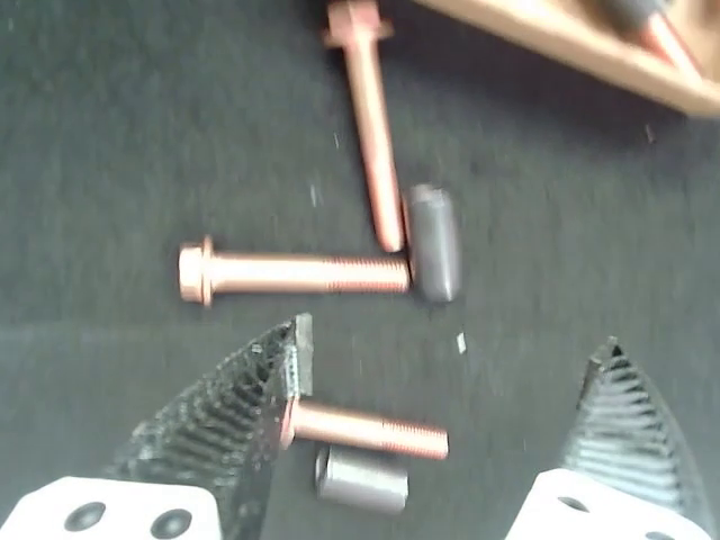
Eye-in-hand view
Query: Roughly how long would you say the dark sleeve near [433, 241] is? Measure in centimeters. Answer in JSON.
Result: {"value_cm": 3.5}
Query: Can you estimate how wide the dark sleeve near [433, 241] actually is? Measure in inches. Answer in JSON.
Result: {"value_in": 0.6}
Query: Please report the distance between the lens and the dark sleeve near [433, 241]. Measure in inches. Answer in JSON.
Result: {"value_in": 5.9}
